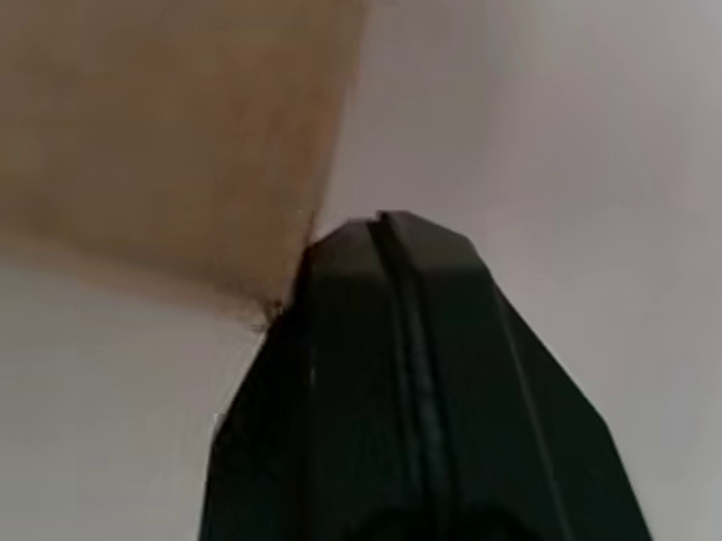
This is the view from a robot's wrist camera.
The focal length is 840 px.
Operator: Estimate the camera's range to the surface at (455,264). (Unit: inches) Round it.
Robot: 3 in.
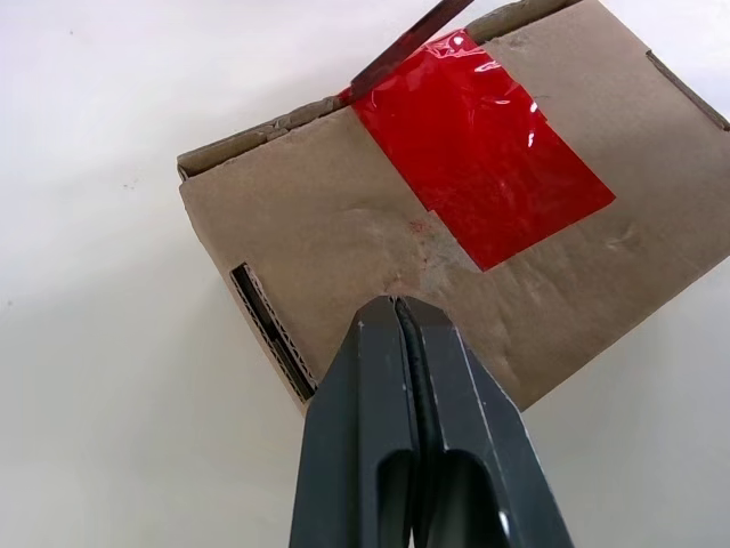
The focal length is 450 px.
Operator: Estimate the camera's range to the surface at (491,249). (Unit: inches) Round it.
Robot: 4 in.
